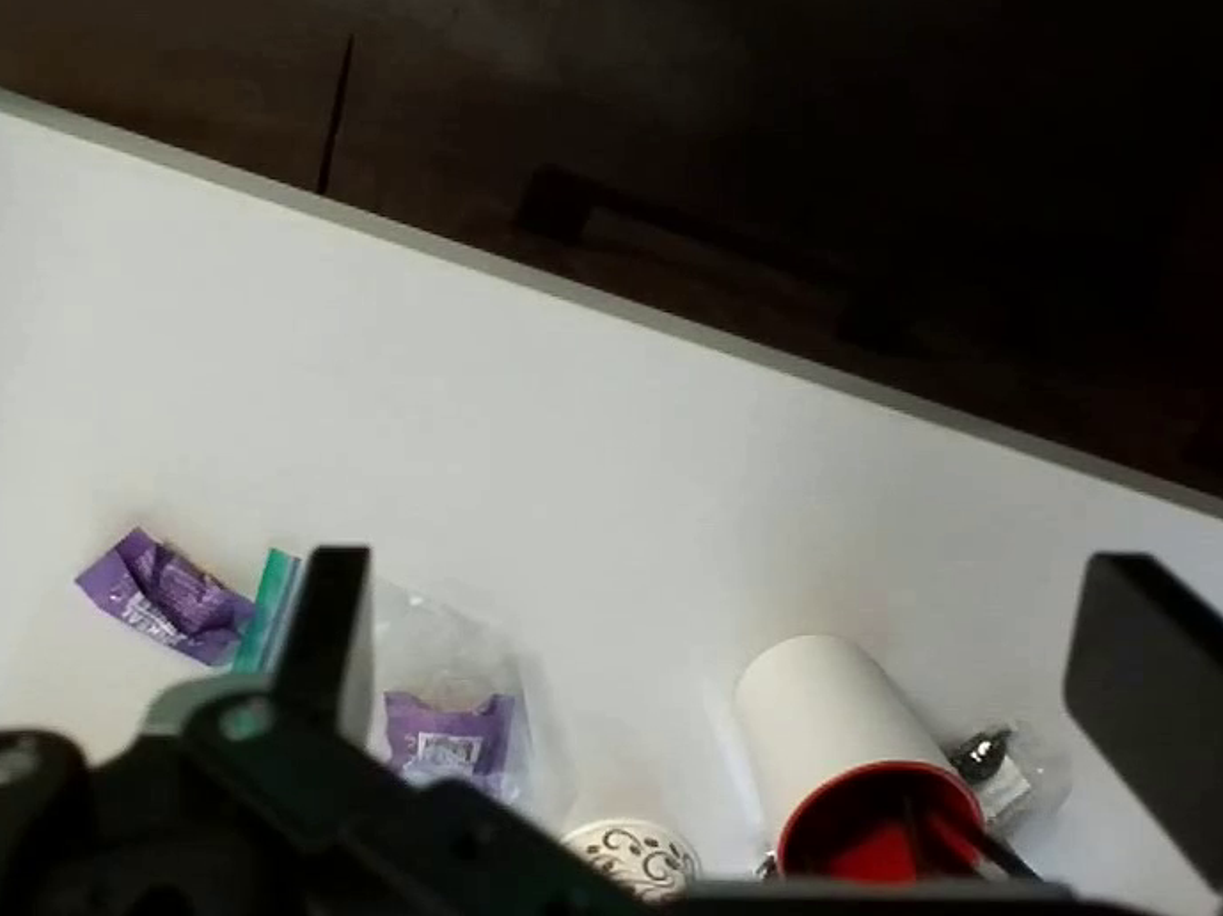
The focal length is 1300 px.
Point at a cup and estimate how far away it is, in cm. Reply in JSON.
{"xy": [828, 778], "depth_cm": 55.2}
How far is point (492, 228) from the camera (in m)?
1.506
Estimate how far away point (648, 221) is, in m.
1.511
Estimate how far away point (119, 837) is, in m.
0.110
